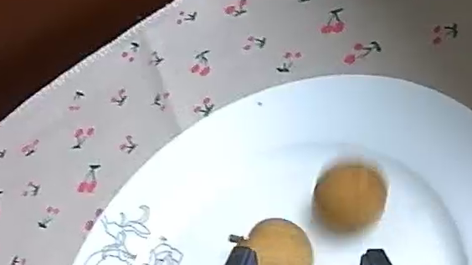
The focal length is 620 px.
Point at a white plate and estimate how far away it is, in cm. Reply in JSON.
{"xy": [466, 212], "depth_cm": 20.8}
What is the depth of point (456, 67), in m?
0.26
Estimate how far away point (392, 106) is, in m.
0.25
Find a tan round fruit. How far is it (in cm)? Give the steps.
Position in the image: (350, 190)
Edge pixels: (313, 197), (386, 197)
Apparent size = 386 - 313 = 73 px
Actual size ≈ 2.7 cm
Distance = focal length × actual size / apparent size = 620 × 2.7 / 73 = 22.9 cm
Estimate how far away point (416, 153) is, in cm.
23.3
